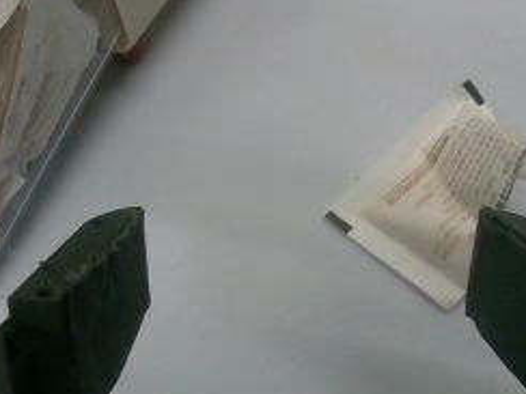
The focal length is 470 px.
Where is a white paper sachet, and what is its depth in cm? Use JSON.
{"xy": [447, 173], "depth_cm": 15.1}
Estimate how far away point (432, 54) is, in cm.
20.4
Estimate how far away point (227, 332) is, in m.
0.14
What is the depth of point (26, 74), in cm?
14.6
